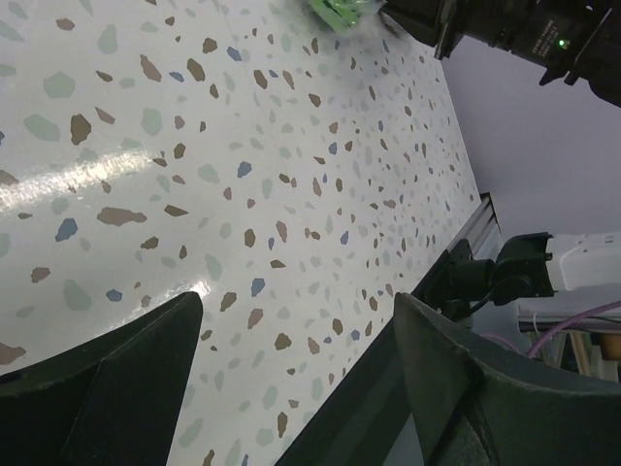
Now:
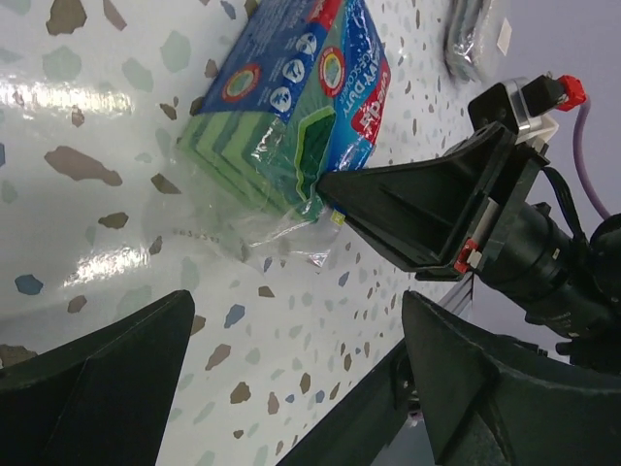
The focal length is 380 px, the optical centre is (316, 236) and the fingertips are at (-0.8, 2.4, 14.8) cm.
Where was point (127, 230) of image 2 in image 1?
[161, 247]
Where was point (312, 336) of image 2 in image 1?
[331, 289]
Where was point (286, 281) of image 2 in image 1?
[292, 252]
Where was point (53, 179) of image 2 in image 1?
[107, 228]
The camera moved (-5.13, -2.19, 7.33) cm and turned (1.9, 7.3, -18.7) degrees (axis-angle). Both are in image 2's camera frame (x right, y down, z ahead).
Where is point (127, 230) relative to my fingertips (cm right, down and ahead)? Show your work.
In image 1: (161, 247)
Lens distortion: small
Corrected for the turn = (161, 247) rotated by (-1.9, -7.3, 18.7) degrees = (105, 199)
Parallax in y = 199 − 230 = -31 px
Pixels from centre = 199 − 236 = -37 px
Depth = (focal length × move down − pixels from centre × move ahead) / parallax = (380 × (-2.19) − (-37) × 7.33) / (-31) = (-832.2 − (-271.21)) / (-31) = -560.99 / (-31) = 18.1 cm
Right of the camera = (x − centre x) × depth / focal length = (127 − 316) × 18.1 / 380 = -9.0 cm
Down from the camera = (y − centre y) × depth / focal length = (230 − 236) × 18.1 / 380 = -0.3 cm
Offset = (right, down, depth) − fingertips = (-9.0, -0.3, 18.1) − (-0.8, 2.4, 14.8) = (-8.2, -2.7, 3.3) cm
If I closed now, would that point be between the fingertips? no
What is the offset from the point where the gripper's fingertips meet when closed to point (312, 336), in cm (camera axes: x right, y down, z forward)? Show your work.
In image 1: (331, 289)
Lens distortion: small
Corrected for the turn = (331, 289) rotated by (-1.9, -7.3, 18.7) degrees = (263, 296)
Parallax in x = 263 − 312 = -49 px
Pixels from centre = 263 − 316 = -53 px
Depth = (focal length × move right − pixels from centre × move ahead) / parallax = (380 × (-5.13) − (-53) × 7.33) / (-49) = (-1949.4 − (-388.49)) / (-49) = -1560.91 / (-49) = 31.9 cm
Right of the camera = (x − centre x) × depth / focal length = (312 − 316) × 31.9 / 380 = -0.3 cm
Down from the camera = (y − centre y) × depth / focal length = (336 − 236) × 31.9 / 380 = 8.4 cm
Offset = (right, down, depth) − fingertips = (-0.3, 8.4, 31.9) − (-0.8, 2.4, 14.8) = (0.5, 6.0, 17.1) cm
If I closed now, would that point be between the fingertips? no
